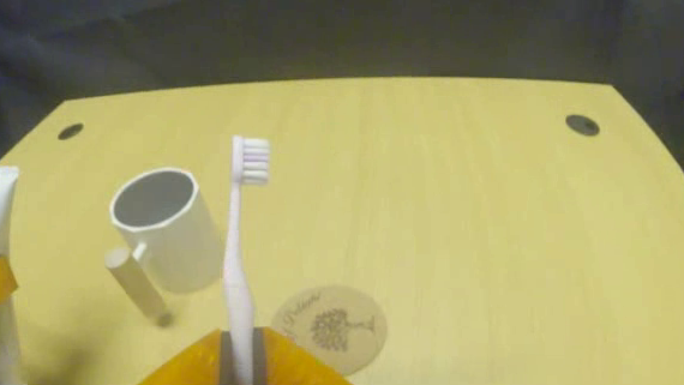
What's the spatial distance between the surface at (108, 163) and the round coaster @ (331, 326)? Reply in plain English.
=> 0.454 meters or so.
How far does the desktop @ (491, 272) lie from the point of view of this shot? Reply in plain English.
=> That's 0.348 meters.
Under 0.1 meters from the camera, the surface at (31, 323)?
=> nope
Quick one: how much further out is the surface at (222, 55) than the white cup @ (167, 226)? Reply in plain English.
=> About 0.406 meters.
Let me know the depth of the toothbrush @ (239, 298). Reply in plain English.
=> It's 0.151 meters away.
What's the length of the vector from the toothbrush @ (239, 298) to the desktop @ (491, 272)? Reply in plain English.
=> It comes to 0.276 meters.
